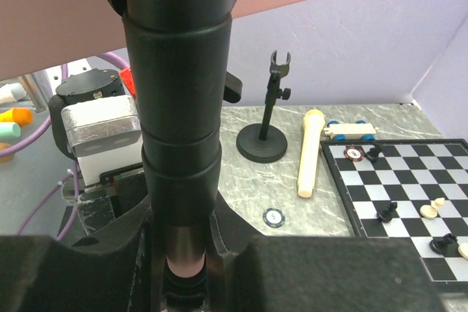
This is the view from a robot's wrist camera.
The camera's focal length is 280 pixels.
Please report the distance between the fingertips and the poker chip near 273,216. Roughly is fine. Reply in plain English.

Straight-line range from the fingertips to the poker chip near 273,216: 41 cm.

